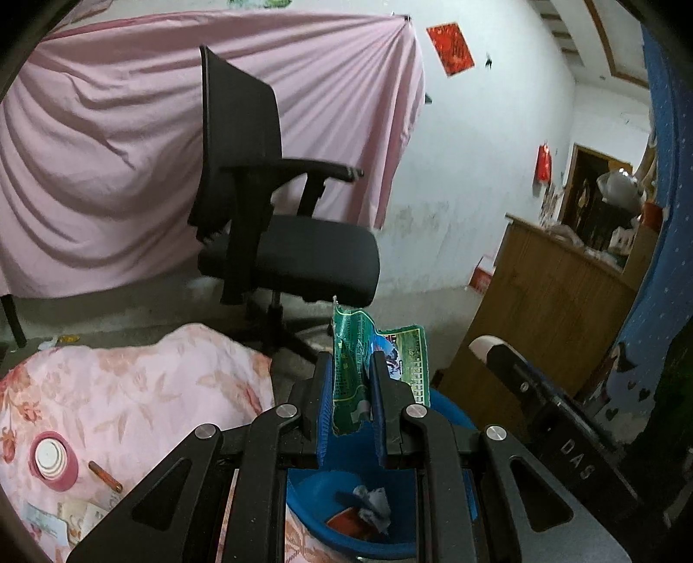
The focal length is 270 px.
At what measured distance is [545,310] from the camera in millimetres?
530

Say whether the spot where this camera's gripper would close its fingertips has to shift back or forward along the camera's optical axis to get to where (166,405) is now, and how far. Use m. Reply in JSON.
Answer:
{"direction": "forward", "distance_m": 0.055}

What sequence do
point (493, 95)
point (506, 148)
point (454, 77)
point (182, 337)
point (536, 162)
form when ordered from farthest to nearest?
point (536, 162), point (506, 148), point (493, 95), point (454, 77), point (182, 337)

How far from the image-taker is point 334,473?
0.44 metres

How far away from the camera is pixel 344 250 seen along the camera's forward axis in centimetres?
65.6

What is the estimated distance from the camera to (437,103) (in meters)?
1.08

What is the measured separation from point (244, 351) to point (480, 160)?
5.777ft

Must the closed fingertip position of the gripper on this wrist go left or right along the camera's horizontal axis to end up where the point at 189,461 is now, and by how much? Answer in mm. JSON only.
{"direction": "left", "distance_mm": 42}

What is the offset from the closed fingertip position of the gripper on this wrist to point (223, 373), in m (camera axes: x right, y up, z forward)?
(-0.129, -0.049, 0.117)

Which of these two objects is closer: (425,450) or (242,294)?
(425,450)

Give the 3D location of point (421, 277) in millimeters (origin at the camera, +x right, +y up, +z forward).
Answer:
(479, 97, 1691)

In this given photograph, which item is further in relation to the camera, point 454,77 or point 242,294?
point 454,77

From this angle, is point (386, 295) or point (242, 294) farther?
point (386, 295)

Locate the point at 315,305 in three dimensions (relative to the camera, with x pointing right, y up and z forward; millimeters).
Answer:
(-160, -64, 1333)

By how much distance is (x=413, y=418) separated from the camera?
73mm

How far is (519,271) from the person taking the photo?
0.58 m

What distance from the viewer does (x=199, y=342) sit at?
0.27m

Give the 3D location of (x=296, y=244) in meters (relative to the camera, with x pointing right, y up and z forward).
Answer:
(-0.121, 0.113, 0.621)

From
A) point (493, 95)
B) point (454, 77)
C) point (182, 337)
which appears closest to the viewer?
point (182, 337)

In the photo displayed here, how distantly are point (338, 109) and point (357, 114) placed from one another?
3.47 inches

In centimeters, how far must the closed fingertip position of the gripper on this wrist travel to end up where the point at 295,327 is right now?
87.1

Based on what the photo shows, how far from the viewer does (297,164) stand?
1.174 feet

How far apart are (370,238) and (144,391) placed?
0.76 metres

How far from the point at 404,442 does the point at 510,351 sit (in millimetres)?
109

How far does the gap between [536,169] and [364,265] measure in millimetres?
2408

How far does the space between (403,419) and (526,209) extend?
2.75 metres

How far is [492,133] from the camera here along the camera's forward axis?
4.483 ft
